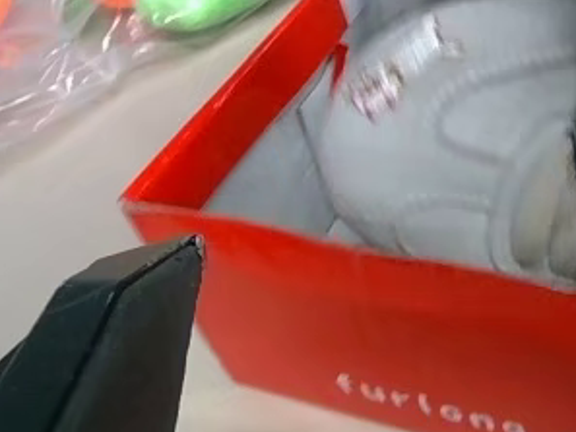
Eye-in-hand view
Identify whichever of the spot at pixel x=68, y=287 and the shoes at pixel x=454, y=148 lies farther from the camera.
The shoes at pixel x=454, y=148.
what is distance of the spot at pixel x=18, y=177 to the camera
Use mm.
391 millimetres.
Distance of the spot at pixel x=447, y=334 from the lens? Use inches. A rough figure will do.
7 inches.
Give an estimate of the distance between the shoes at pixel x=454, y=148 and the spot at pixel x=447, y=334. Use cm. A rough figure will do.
5 centimetres.
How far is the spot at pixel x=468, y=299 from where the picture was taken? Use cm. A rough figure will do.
15 centimetres.
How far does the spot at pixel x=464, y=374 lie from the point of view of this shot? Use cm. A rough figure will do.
18 centimetres.
